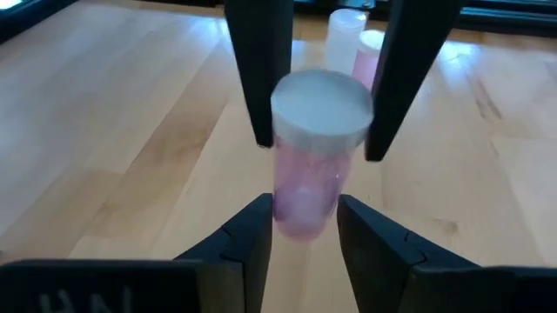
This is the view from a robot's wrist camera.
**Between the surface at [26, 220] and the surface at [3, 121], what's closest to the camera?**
The surface at [26, 220].

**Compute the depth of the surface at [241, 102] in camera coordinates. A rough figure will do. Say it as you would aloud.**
Twenty-seven centimetres.

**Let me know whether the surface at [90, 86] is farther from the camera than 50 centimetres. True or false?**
False.

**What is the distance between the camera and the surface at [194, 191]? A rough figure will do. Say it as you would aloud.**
Twenty centimetres.

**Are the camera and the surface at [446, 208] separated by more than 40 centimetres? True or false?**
False.

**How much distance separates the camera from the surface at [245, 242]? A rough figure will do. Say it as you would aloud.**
Seven centimetres.

